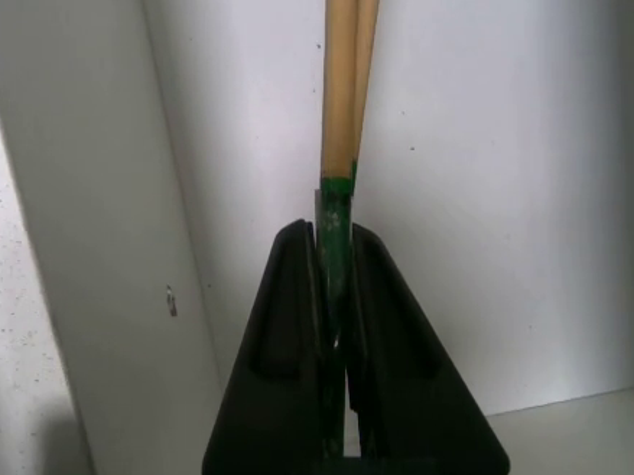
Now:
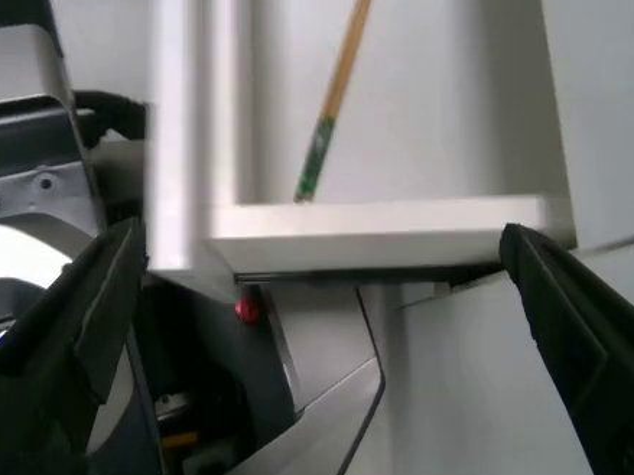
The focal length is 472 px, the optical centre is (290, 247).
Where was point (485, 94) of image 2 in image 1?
[601, 146]
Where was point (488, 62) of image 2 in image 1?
[610, 71]
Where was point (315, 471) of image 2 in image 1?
out of view
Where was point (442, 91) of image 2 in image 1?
[515, 149]
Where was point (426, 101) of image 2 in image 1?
[484, 176]
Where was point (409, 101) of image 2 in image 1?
[449, 180]
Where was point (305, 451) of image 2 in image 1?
out of view
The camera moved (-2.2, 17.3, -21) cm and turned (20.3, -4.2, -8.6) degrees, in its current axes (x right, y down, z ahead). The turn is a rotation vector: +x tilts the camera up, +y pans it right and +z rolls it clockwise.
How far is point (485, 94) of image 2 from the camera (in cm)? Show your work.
In image 1: (601, 146)
Lens distortion: small
Without the rotation = (601, 146) rotated by (-20.3, 4.2, 8.6) degrees = (655, 367)
Shift in y = 367 - 94 = 273 px
Pixels from centre = 367 - 247 = 120 px
Depth = (focal length · move down - pixels from centre · move ahead) / shift = (472 · 17.3 - 120 · (-21)) / 273 = (8165.6 - (-2520)) / 273 = 10685.6 / 273 = 39.1 cm
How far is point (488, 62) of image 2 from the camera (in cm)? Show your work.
In image 1: (610, 71)
Lens distortion: small
Without the rotation = (610, 71) rotated by (-20.3, 4.2, 8.6) degrees = (656, 292)
Shift in y = 292 - 62 = 230 px
Pixels from centre = 292 - 247 = 45 px
Depth = (focal length · move down - pixels from centre · move ahead) / shift = (472 · 17.3 - 45 · (-21)) / 230 = (8165.6 - (-945)) / 230 = 9110.6 / 230 = 39.6 cm
